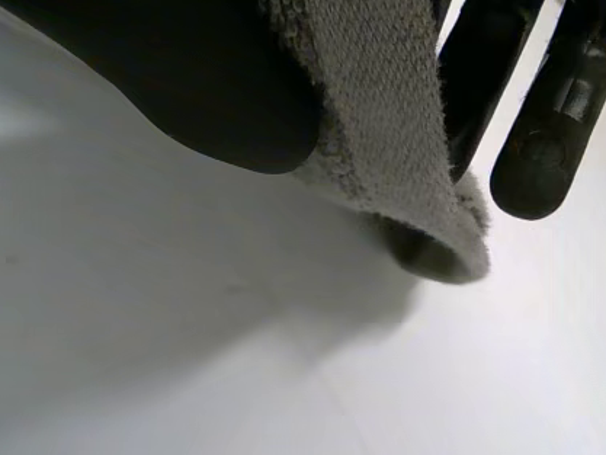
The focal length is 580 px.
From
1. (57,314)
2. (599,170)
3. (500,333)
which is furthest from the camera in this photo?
(599,170)

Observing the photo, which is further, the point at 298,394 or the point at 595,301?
the point at 595,301

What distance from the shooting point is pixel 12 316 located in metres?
0.13

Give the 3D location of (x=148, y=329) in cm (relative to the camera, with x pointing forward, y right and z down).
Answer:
(14.6, -3.8, 2.5)

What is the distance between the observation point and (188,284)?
0.16 meters

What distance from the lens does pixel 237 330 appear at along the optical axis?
162 mm

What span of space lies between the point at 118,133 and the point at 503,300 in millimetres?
177

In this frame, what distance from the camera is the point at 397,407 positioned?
0.18 m

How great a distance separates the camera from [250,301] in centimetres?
16.9

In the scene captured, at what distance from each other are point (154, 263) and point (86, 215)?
0.02 meters

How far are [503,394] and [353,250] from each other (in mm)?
85

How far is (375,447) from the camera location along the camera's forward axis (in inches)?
6.80

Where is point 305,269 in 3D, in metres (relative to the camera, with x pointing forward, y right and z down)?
(0.189, 0.001, 0.014)

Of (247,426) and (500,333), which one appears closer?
(247,426)

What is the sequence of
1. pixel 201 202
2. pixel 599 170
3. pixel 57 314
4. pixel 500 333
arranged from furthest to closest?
1. pixel 599 170
2. pixel 500 333
3. pixel 201 202
4. pixel 57 314

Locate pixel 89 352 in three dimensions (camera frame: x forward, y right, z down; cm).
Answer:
(13.5, -4.8, 2.8)

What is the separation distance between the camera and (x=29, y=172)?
146 millimetres

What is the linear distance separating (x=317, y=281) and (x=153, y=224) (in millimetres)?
57

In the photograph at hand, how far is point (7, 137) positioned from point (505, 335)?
0.650ft

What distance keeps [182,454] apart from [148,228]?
0.191ft

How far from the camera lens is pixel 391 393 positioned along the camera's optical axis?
186 millimetres

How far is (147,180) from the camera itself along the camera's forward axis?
0.544 feet
